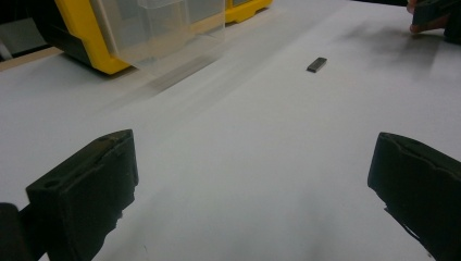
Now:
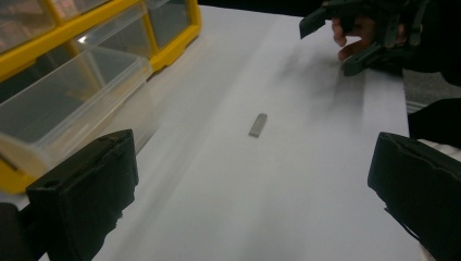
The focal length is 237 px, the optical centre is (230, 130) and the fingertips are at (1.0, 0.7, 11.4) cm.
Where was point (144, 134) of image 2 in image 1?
[207, 58]
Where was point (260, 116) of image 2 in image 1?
[320, 59]
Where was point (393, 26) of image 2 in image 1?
out of view
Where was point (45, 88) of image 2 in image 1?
out of view
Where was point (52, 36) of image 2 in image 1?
out of view
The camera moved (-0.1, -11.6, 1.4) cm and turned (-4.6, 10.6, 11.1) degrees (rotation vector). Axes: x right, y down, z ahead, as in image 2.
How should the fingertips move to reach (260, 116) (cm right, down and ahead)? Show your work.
Same point in image 1: (320, 59)
Lens distortion: small
Corrected for the turn = (320, 59) rotated by (4.6, -10.6, -11.1) degrees = (258, 30)
Disparity in y = 30 - 116 = -86 px
Pixels from centre = 30 - 130 = -100 px
Depth = (focal length * move down - pixels from centre * move ahead) / disparity = (237 * (-11.6) - (-100) * 1.4) / (-86) = (-2749.2 - (-140)) / (-86) = -2609.2 / (-86) = 30.3 cm
Right of the camera = (x - centre x) * depth / focal length = (260 - 230) * 30.3 / 237 = 3.8 cm
Down from the camera = (y - centre y) * depth / focal length = (116 - 130) * 30.3 / 237 = -1.8 cm
From the fingertips = (right, down, depth) - fingertips = (3.8, -1.8, 30.3) - (1.0, 0.7, 11.4) = (2.8, -2.5, 18.9) cm
Would the fingertips close on that exact spot? no
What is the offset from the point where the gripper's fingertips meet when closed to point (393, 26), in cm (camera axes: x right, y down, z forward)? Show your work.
Same point in image 1: out of view, so can't triangulate
Estimated depth ≈ 25.5 cm
Right of the camera ≈ 17.7 cm
Down from the camera ≈ -11.4 cm
From the fingertips = (right, down, depth) - fingertips = (17.7, -11.4, 25.5) - (1.0, 0.7, 11.4) = (16.7, -12.1, 14.1) cm
Would the fingertips close on that exact spot? no
